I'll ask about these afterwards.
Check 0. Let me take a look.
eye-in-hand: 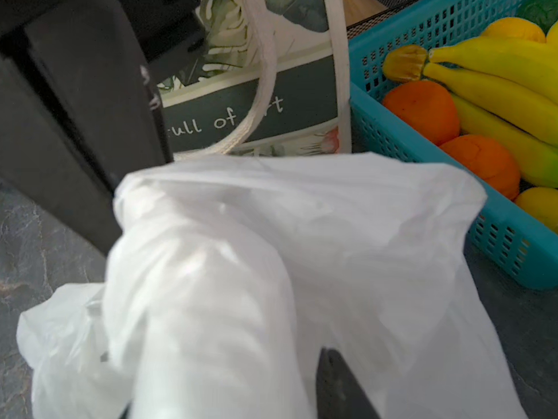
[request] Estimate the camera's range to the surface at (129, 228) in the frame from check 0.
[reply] roughly 8.0 cm
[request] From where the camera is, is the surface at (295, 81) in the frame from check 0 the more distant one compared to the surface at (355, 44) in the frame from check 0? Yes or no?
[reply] no
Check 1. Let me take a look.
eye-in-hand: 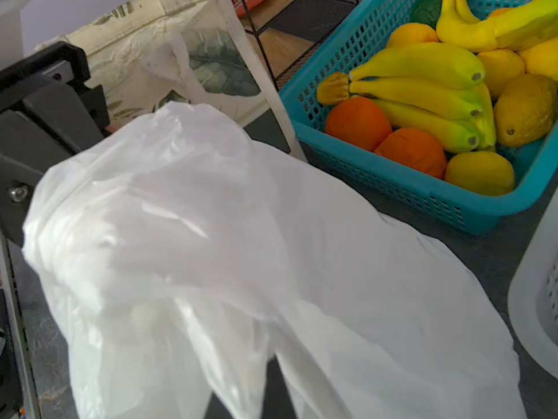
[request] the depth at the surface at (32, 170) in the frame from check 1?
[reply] roughly 13.9 cm
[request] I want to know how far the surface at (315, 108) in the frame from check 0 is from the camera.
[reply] roughly 31.8 cm
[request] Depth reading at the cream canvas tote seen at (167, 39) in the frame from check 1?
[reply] roughly 26.7 cm
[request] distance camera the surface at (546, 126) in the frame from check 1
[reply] roughly 38.6 cm
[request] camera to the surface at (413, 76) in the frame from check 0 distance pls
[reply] roughly 38.6 cm
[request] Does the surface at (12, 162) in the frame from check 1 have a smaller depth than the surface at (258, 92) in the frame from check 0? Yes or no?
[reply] yes
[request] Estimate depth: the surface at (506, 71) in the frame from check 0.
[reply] roughly 35.0 cm
